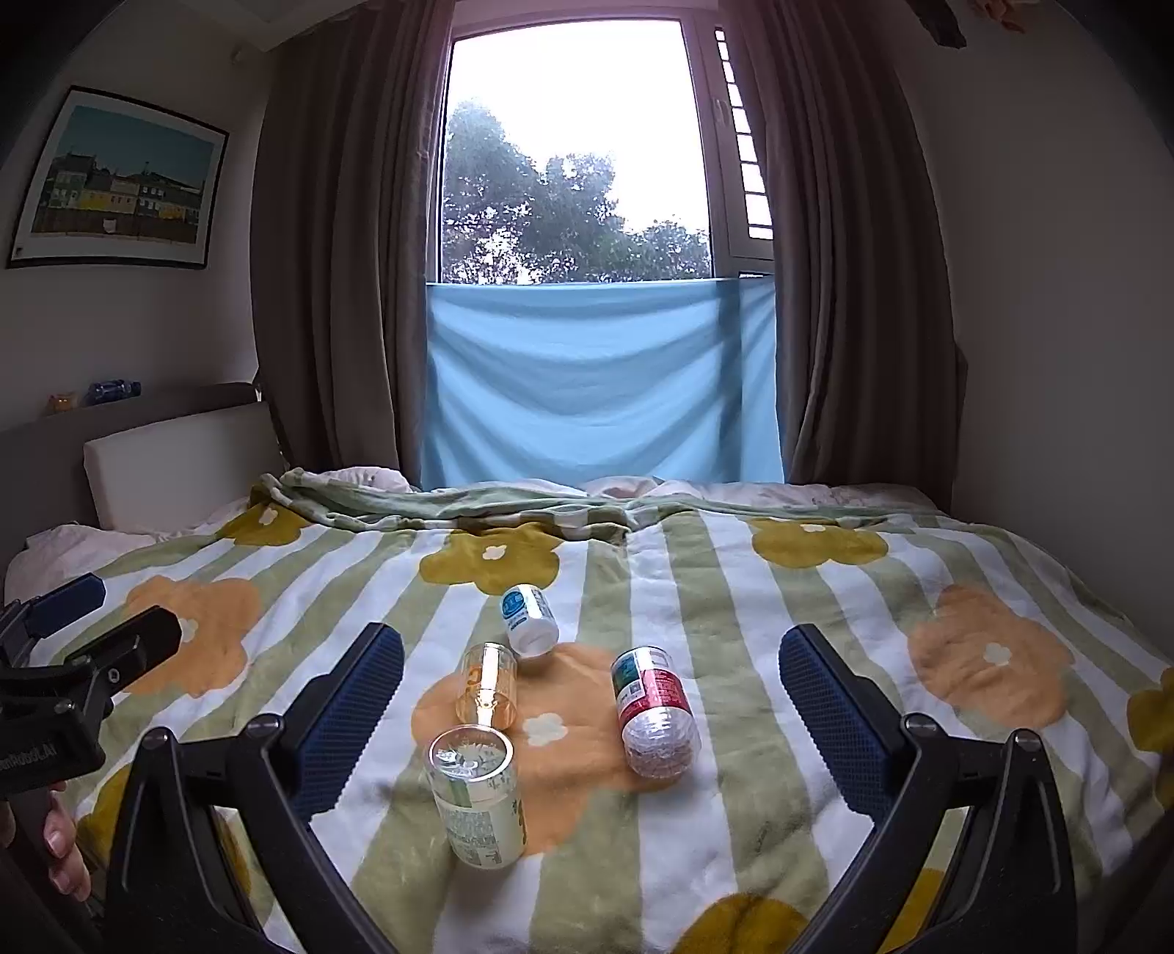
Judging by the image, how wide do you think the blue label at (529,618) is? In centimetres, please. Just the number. 5.8
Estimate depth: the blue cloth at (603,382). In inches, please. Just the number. 48.9
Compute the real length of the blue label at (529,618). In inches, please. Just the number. 3.7
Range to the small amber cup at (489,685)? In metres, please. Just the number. 0.401
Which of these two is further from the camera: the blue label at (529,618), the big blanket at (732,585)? big blanket
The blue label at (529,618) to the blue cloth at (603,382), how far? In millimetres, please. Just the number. 882
